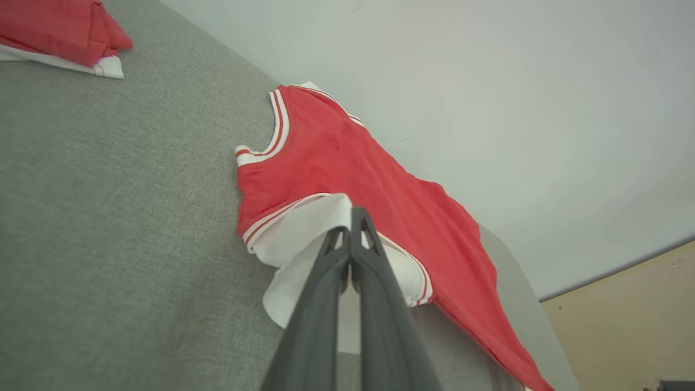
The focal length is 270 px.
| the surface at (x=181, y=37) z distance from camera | 27.0 cm |
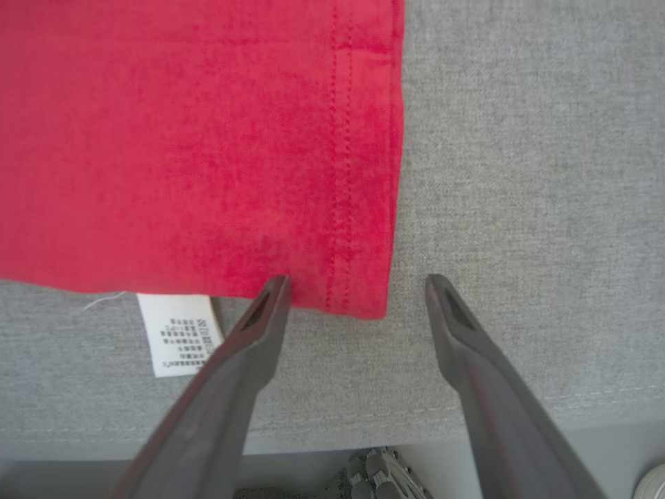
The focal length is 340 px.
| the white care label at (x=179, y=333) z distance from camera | 11.3 cm |
